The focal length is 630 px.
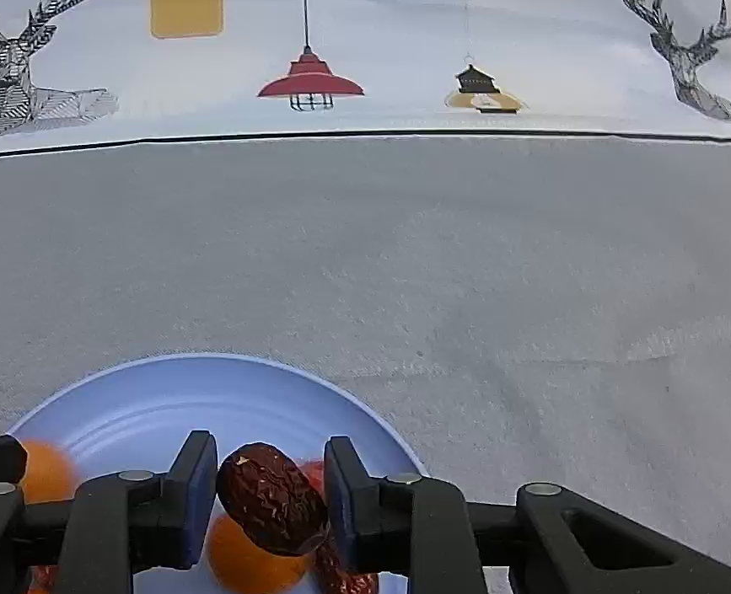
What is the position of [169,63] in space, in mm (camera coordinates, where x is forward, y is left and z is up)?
(477, 157, 194)

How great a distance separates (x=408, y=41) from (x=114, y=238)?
0.986 feet

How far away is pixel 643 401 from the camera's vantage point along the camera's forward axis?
0.30m

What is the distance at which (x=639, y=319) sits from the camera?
34.3cm

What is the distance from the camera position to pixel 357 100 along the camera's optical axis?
0.47 metres

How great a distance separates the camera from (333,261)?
35.5 centimetres

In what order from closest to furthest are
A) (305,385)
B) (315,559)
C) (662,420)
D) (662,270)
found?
1. (315,559)
2. (305,385)
3. (662,420)
4. (662,270)

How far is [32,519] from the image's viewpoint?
3.14 inches

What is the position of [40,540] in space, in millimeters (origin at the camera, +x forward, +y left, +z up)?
(78, 46, -36)

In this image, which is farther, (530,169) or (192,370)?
(530,169)

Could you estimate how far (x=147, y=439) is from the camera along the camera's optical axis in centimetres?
26.3

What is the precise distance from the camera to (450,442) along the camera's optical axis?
0.28 m

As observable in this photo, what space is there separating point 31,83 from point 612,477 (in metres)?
0.51

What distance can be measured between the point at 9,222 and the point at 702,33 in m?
0.63

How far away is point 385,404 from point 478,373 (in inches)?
2.01

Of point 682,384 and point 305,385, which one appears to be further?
point 682,384

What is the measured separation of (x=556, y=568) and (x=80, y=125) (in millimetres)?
467

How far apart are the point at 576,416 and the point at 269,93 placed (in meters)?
0.33

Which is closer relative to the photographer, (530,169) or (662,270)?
(662,270)

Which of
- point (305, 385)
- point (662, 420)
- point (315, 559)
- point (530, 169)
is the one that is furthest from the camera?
point (530, 169)

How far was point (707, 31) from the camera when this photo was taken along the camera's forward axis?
0.52 m

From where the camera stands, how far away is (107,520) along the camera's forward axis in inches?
3.08

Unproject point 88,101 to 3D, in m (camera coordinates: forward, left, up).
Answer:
(0.455, 0.219, 0.160)
